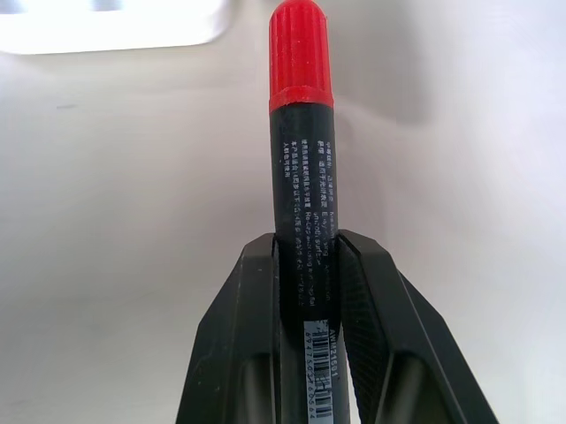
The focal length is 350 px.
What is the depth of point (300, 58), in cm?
9.1
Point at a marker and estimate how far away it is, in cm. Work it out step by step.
Pixel: (313, 371)
Endpoints: (275, 214), (337, 210)
Apparent size = √((337 - 275)² + (214 - 210)²) = 62 px
Physical size ≈ 1.6 cm
Distance = focal length × physical size / apparent size = 350 × 1.6 / 62 = 9.0 cm
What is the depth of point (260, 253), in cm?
8.0
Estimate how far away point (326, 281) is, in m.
0.084
